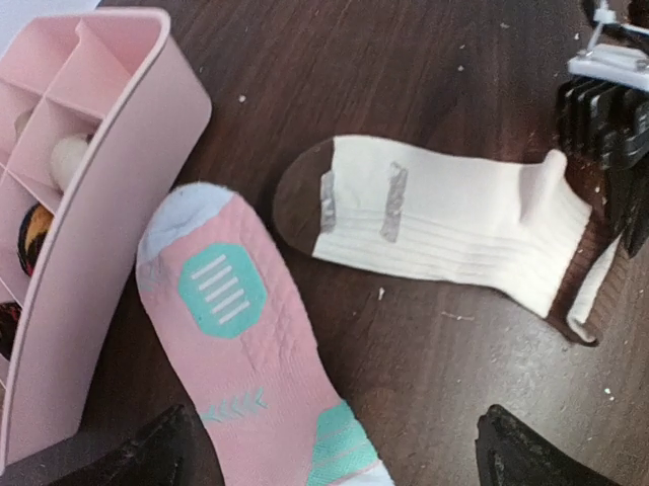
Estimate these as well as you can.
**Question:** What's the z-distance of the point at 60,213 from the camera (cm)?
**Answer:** 12.6 cm

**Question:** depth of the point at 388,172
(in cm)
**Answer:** 19.0 cm

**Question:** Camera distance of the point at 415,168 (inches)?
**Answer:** 7.5 in

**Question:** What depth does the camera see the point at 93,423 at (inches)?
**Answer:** 7.7 in

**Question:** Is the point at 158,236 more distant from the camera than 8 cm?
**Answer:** Yes

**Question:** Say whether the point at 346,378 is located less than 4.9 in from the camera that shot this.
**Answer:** No

